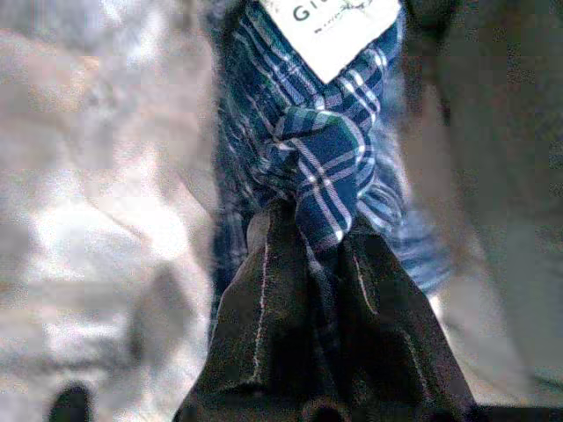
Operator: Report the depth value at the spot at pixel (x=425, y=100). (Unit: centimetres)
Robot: 88.8 cm.
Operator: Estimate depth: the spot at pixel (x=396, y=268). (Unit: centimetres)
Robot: 6.6 cm.
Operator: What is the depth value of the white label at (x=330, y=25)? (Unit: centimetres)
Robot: 9.1 cm.
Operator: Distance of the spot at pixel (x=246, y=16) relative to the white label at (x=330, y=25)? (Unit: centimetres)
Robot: 2.5 cm.
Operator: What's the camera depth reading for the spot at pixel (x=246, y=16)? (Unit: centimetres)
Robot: 10.0 cm.
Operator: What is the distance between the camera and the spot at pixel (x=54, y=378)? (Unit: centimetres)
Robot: 62.2 cm.
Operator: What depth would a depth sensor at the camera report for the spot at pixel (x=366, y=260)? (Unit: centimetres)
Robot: 6.7 cm.
